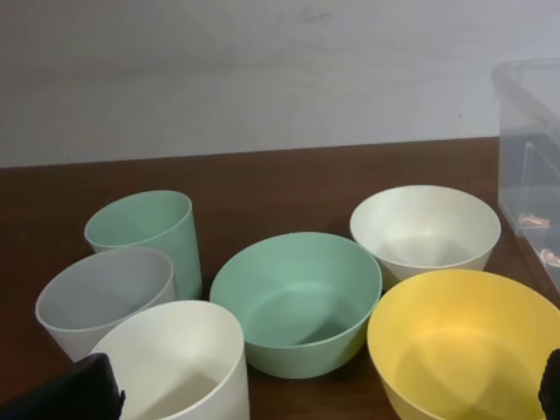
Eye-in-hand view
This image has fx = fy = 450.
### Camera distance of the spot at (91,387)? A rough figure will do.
The spot at (91,387) sits 9 centimeters from the camera.

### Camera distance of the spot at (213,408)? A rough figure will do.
The spot at (213,408) sits 20 centimeters from the camera.

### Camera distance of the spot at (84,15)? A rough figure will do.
The spot at (84,15) sits 58 centimeters from the camera.

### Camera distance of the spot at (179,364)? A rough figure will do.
The spot at (179,364) sits 27 centimeters from the camera.

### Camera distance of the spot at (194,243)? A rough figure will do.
The spot at (194,243) sits 35 centimeters from the camera.

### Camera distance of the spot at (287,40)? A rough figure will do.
The spot at (287,40) sits 56 centimeters from the camera.

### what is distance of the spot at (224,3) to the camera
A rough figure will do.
The estimated depth of the spot at (224,3) from the camera is 55 centimeters.

